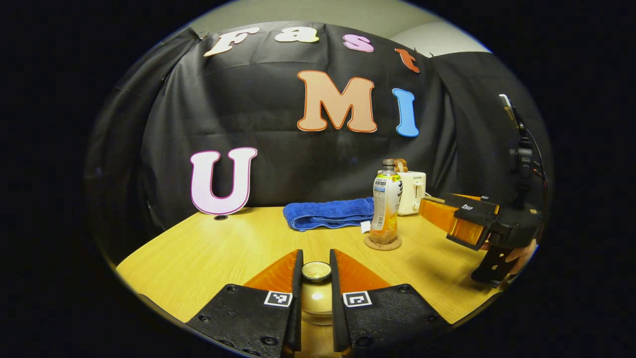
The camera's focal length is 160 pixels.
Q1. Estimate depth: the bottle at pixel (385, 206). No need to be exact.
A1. 32 centimetres.

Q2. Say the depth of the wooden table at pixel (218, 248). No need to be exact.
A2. 28 centimetres.

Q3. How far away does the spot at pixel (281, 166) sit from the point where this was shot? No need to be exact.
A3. 66 centimetres.

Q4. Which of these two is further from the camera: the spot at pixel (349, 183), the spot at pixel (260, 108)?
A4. The spot at pixel (349, 183).

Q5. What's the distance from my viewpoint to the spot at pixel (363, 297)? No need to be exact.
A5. 6 centimetres.

